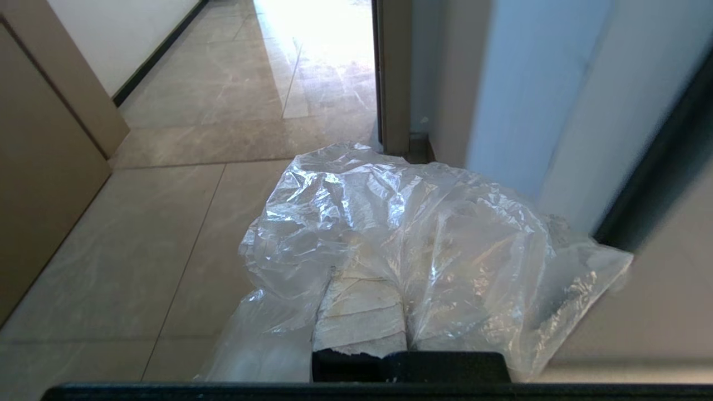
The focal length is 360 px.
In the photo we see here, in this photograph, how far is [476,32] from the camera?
61.4 cm

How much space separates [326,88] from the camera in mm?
1545

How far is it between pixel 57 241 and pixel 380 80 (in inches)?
40.53

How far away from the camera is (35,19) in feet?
3.416

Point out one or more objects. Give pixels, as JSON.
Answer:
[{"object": "trash bag", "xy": [412, 234]}]

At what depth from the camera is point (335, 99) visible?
1479mm

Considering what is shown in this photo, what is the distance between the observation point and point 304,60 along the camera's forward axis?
5.732 feet

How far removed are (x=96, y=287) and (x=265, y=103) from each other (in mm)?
901

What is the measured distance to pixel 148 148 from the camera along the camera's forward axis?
1339 millimetres

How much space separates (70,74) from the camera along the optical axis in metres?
1.142

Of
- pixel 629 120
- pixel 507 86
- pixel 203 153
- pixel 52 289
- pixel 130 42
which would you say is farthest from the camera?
pixel 130 42

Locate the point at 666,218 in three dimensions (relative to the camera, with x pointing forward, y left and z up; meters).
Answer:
(0.394, -0.341, -0.017)

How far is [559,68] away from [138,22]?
204.2cm

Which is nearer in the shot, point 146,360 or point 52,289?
point 146,360

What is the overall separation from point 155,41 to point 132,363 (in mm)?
1742

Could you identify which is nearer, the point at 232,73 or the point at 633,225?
the point at 633,225

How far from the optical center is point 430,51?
965mm

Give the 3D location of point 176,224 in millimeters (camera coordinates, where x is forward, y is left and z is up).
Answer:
(1059, 528, -64)
